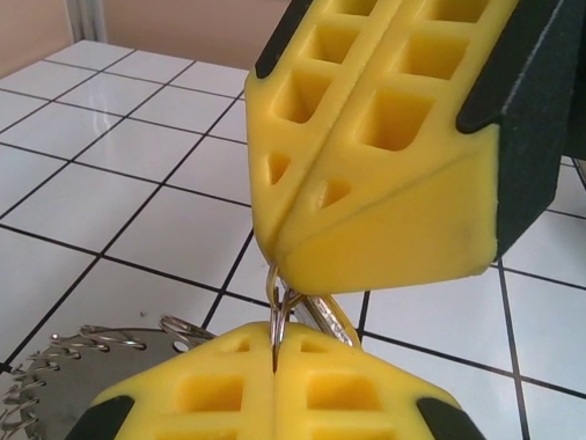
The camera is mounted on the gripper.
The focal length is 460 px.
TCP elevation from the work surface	17.6 cm
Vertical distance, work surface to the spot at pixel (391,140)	21.8 cm
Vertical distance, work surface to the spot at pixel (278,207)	21.0 cm
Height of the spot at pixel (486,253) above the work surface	20.5 cm
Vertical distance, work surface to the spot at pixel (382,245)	20.8 cm
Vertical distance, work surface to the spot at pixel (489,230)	21.1 cm
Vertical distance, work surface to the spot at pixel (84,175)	0.0 cm
